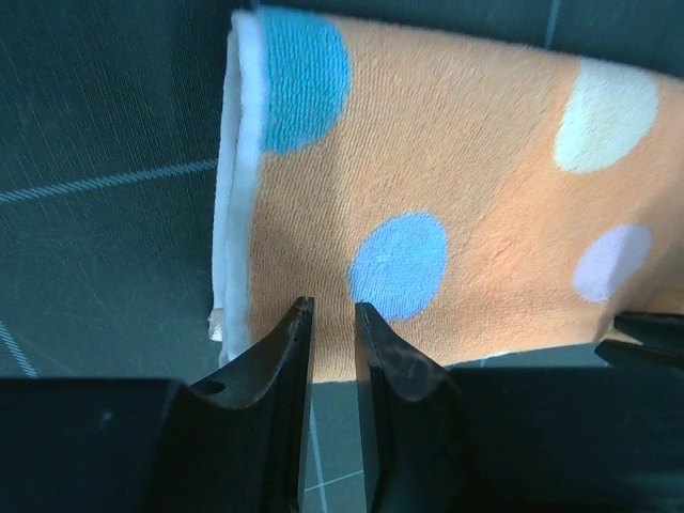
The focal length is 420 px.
how much further does the gripper need to advance to be level with the cloth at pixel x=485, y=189
(Unit: centimetres) Digits only.

3.9

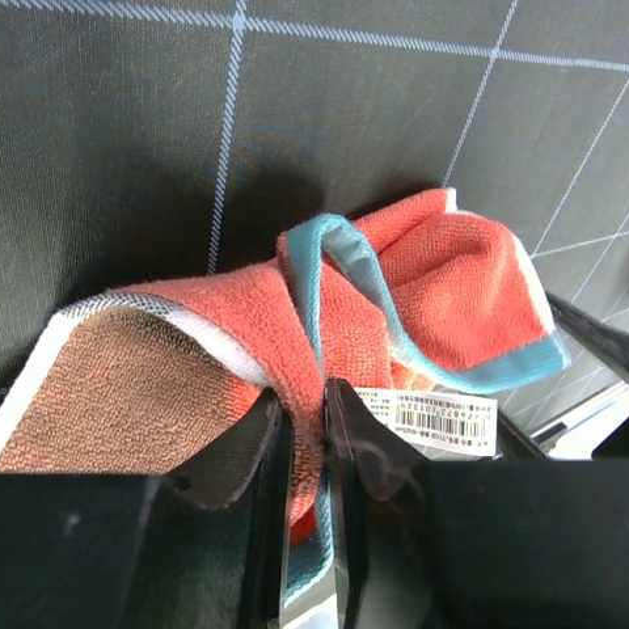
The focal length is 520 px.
how much further does the gripper need to advance to be level with the towel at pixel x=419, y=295
(Unit: centimetres) Digits only.

4.2

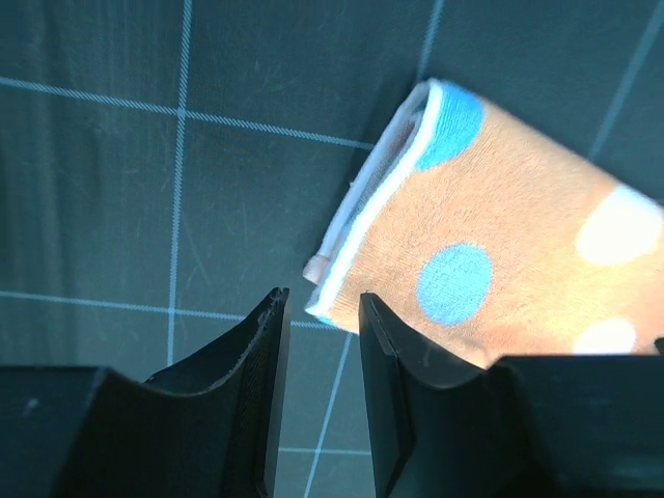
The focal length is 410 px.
how much further does the gripper need to advance to be level with the polka-dot towel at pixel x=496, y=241
(Unit: centimetres) Digits only.

5.7

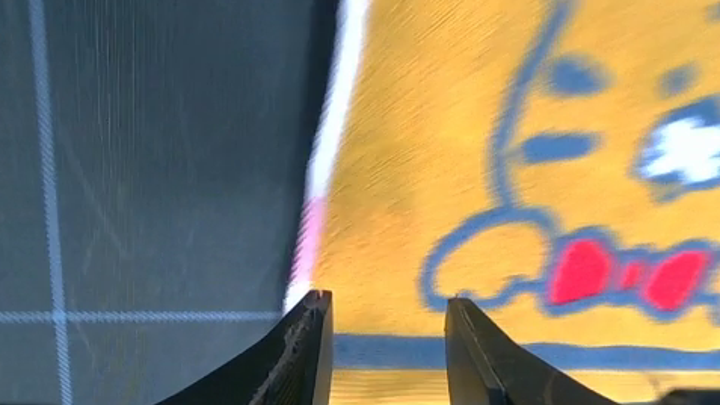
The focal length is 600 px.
how much further does the gripper need to advance to be level with the yellow towel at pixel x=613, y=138
(Unit: centimetres) Digits only.

6.1

